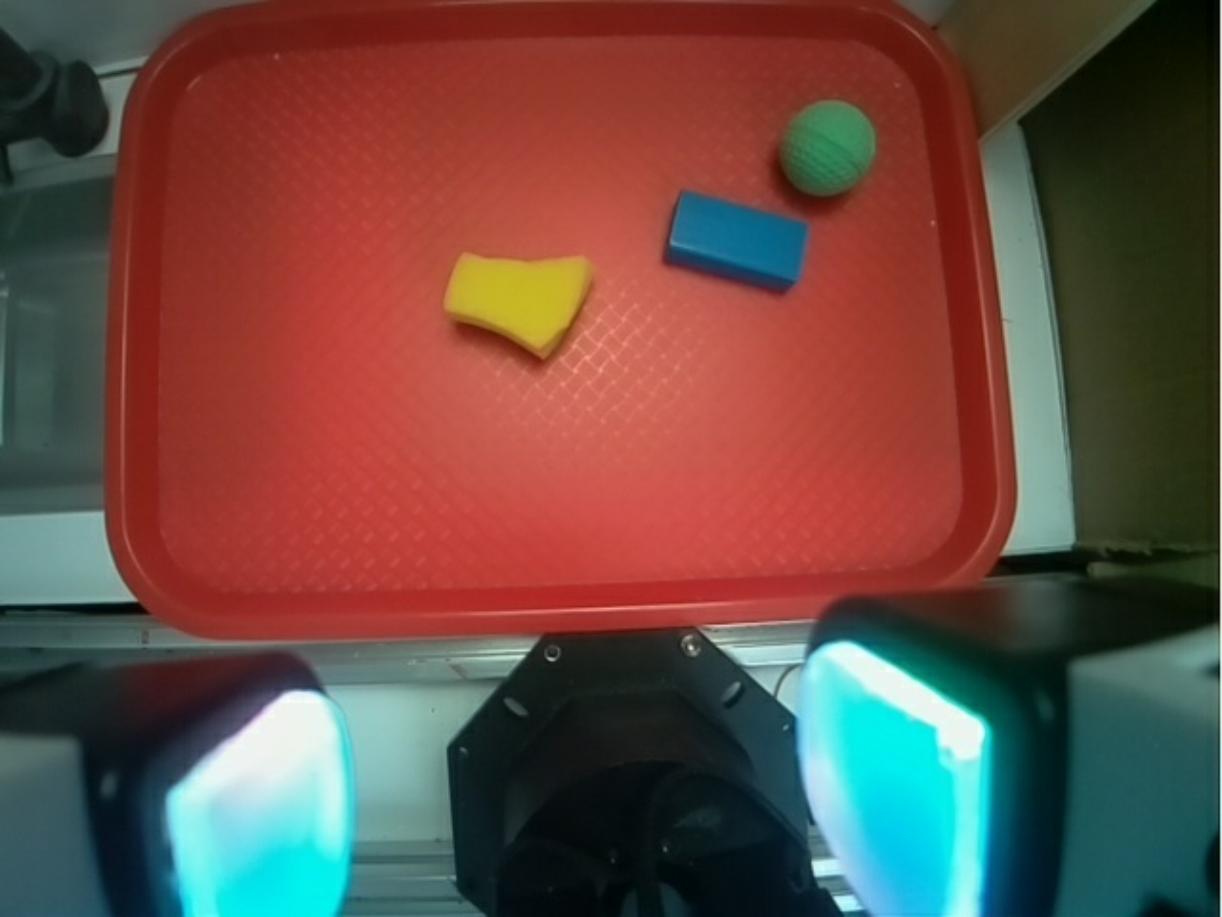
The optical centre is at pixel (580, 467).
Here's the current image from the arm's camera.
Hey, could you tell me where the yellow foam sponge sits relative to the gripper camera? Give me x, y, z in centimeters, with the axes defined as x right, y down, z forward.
(-2.7, -7.2, 27.0)
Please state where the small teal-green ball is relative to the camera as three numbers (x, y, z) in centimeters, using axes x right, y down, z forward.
(10.8, -14.2, 26.8)
